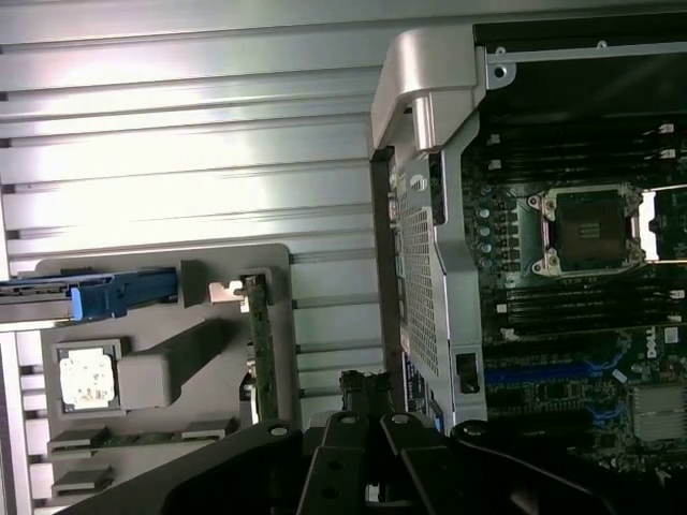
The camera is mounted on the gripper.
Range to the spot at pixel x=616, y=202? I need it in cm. about 35.1 centimetres
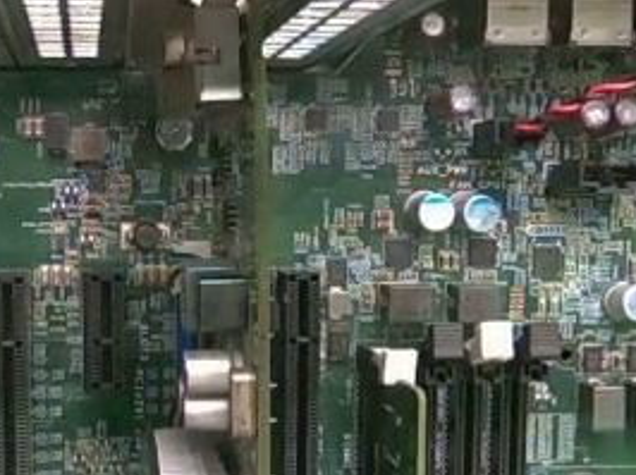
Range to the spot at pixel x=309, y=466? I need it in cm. about 20.4 centimetres
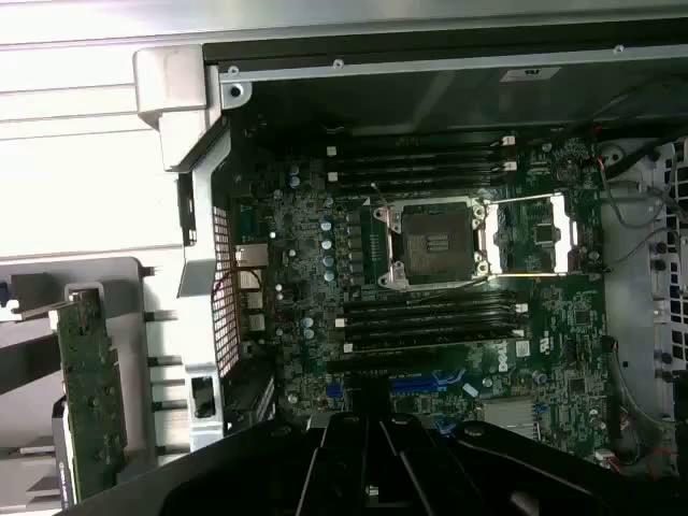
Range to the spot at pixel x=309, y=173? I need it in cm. about 34.6 centimetres
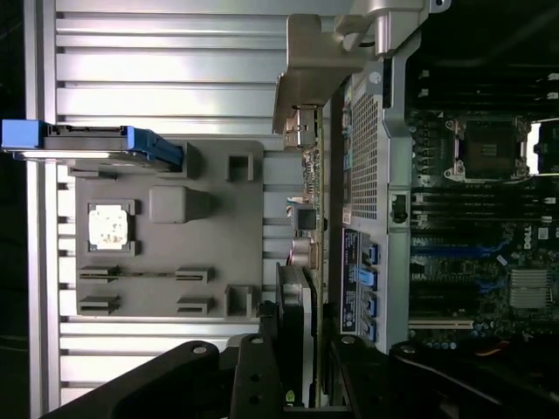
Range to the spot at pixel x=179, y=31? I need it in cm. about 39.6 centimetres
